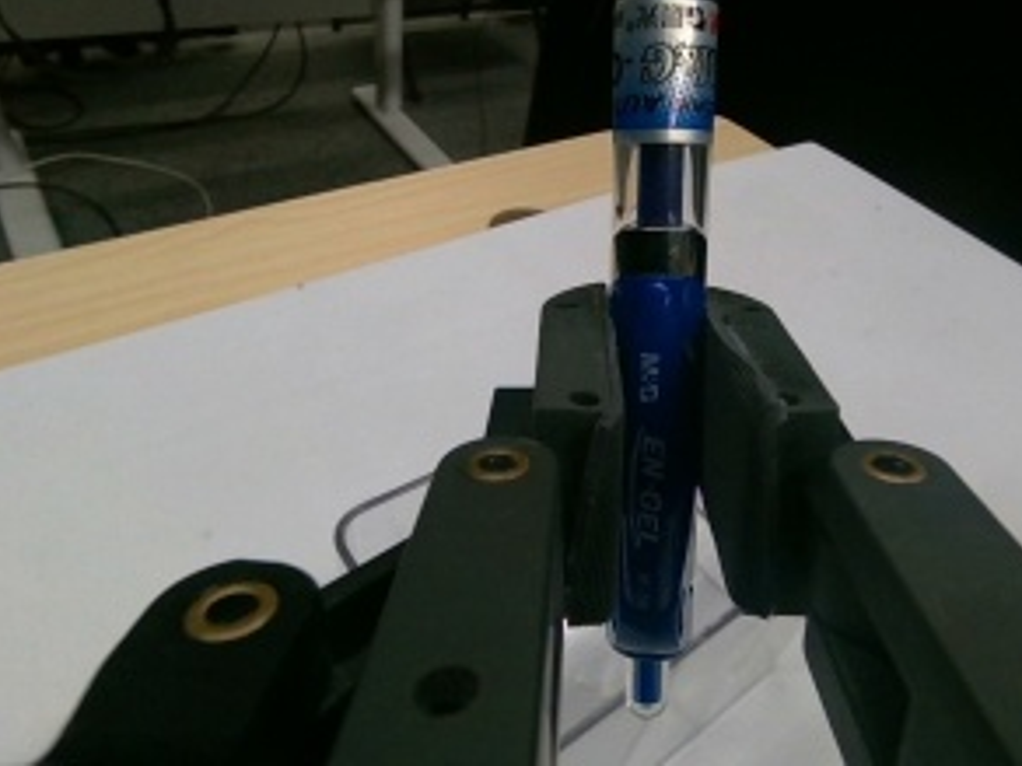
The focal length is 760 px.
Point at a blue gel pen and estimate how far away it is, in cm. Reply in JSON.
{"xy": [673, 204], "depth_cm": 10.2}
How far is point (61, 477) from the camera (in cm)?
26.1
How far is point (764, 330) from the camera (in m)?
0.100
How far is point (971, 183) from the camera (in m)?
0.817
